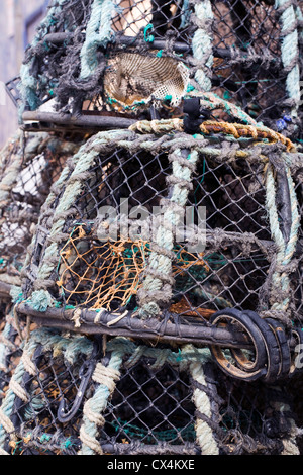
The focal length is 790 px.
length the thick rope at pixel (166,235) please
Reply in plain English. Best guess, 0.34 metres.
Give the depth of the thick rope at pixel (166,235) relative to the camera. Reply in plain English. Roughly 1.56 metres from the viewpoint.
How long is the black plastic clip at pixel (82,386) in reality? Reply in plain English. It's about 0.18 metres long.
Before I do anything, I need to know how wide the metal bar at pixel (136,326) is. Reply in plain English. Roughly 0.04 metres.
